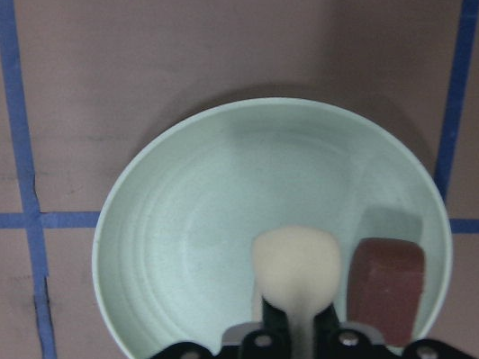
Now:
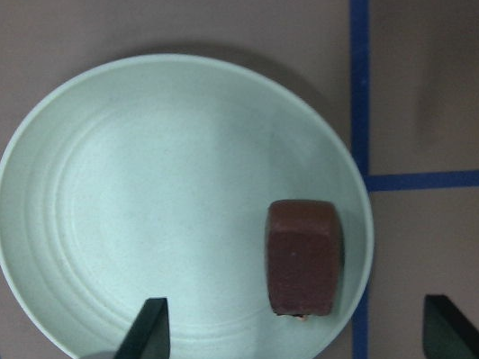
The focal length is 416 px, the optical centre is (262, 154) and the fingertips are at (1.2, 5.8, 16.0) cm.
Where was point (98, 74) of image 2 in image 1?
[224, 112]
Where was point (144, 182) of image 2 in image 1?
[236, 210]
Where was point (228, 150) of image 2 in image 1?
[320, 186]
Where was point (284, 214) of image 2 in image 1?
[379, 253]
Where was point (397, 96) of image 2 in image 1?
out of view
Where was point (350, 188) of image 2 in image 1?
[435, 232]
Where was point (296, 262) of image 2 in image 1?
[387, 298]
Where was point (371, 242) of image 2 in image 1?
[448, 282]
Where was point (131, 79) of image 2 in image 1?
[248, 117]
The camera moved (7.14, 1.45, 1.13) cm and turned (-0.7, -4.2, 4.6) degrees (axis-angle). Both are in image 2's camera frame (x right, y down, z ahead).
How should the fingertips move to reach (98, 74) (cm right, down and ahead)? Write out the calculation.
In image 1: (224, 112)
Lens distortion: small
Without the rotation = (224, 112) rotated by (0.7, 4.2, -4.6) degrees = (251, 109)
Parallax in x = 251 - 98 = 153 px
Pixels from centre = 251 - 262 = -11 px
Depth = (focal length * move right - pixels from centre * move ahead) / parallax = (416 * 7.14 - (-11) * 1.13) / 153 = (2970.24 - (-12.43)) / 153 = 2982.67 / 153 = 19.5 cm
Right of the camera = (x - centre x) * depth / focal length = (98 - 262) * 19.5 / 416 = -7.7 cm
Down from the camera = (y - centre y) * depth / focal length = (74 - 154) * 19.5 / 416 = -3.8 cm
Offset = (right, down, depth) - fingertips = (-7.7, -3.8, 19.5) - (1.2, 5.8, 16.0) = (-8.9, -9.6, 3.5) cm
Between the fingers? no
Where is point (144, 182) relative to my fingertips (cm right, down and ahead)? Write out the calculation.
In image 1: (236, 210)
Lens distortion: small
Without the rotation = (236, 210) rotated by (0.7, 4.2, -4.6) degrees = (271, 205)
Parallax in x = 271 - 144 = 127 px
Pixels from centre = 271 - 262 = 9 px
Depth = (focal length * move right - pixels from centre * move ahead) / parallax = (416 * 7.14 - 9 * 1.13) / 127 = (2970.24 - 10.17) / 127 = 2960.07 / 127 = 23.3 cm
Right of the camera = (x - centre x) * depth / focal length = (144 - 262) * 23.3 / 416 = -6.6 cm
Down from the camera = (y - centre y) * depth / focal length = (182 - 154) * 23.3 / 416 = 1.6 cm
Offset = (right, down, depth) - fingertips = (-6.6, 1.6, 23.3) - (1.2, 5.8, 16.0) = (-7.8, -4.2, 7.3) cm
Between the fingers? no
